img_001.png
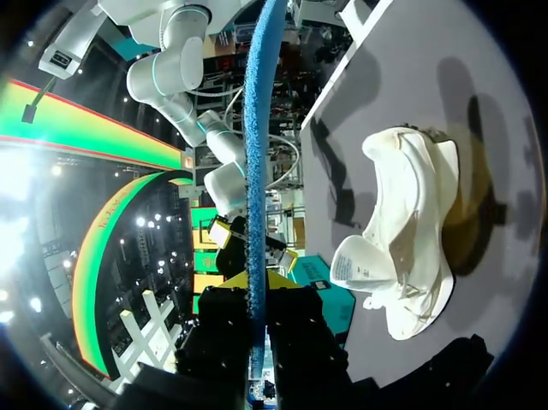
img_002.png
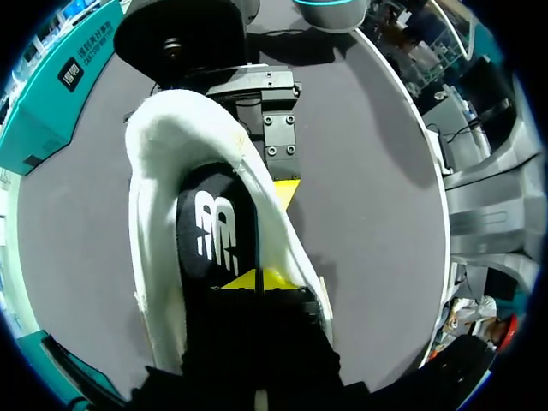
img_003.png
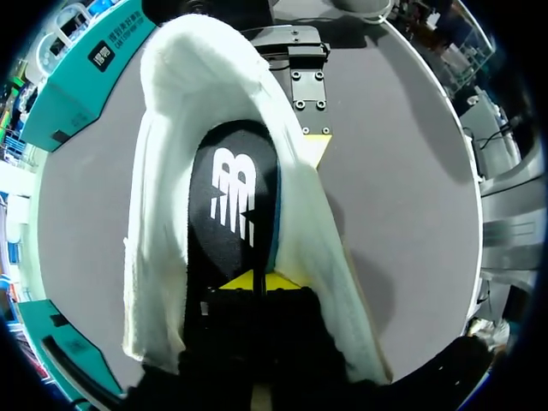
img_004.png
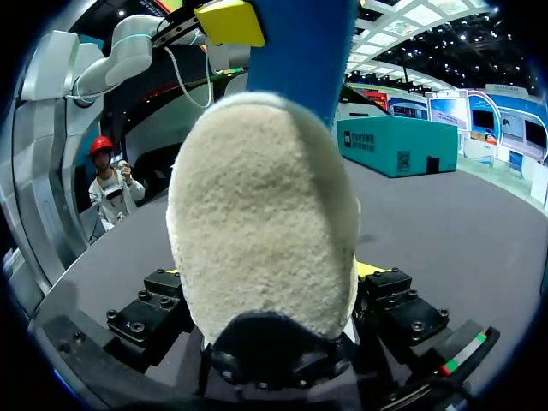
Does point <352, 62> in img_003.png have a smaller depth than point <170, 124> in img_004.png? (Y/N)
Y

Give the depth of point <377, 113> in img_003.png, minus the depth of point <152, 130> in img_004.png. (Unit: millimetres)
-2143

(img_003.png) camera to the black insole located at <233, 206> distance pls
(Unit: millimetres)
108

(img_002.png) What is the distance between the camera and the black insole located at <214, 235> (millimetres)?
120

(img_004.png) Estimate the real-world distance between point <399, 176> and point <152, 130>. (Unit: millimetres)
3166

